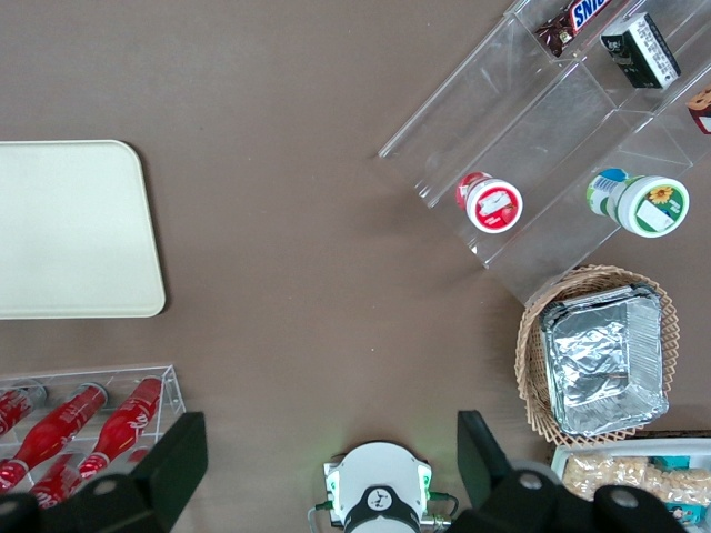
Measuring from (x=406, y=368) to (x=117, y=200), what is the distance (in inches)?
19.47

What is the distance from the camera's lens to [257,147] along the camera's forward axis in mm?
596

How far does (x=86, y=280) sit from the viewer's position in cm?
65.8

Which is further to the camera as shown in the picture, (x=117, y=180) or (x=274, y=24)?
(x=117, y=180)

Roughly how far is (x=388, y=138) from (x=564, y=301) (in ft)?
1.068

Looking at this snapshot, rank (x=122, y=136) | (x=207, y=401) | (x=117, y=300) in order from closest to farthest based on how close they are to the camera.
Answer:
1. (x=122, y=136)
2. (x=117, y=300)
3. (x=207, y=401)

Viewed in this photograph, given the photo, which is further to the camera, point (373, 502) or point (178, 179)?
point (373, 502)

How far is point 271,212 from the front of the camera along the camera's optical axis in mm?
625

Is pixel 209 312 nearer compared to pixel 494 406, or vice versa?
pixel 209 312

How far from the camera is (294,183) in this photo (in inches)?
24.10

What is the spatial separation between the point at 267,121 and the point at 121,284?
0.328 m

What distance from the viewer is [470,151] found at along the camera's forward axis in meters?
0.594

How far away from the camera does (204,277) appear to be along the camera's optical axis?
0.658 m

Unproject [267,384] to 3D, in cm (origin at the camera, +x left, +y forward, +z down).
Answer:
(15.5, 72.0, 19.9)

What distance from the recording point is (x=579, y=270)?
0.618 metres

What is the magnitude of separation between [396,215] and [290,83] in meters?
0.224

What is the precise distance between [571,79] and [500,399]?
0.493 metres

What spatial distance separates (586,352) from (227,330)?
20.69 inches

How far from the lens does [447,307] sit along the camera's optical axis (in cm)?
67.5

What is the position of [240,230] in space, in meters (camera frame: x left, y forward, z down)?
(0.175, 0.633, -0.047)

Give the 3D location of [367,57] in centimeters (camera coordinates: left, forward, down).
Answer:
(-0.6, 56.2, -26.2)

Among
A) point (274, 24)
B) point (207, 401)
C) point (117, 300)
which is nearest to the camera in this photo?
point (274, 24)

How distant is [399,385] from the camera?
2.370 ft
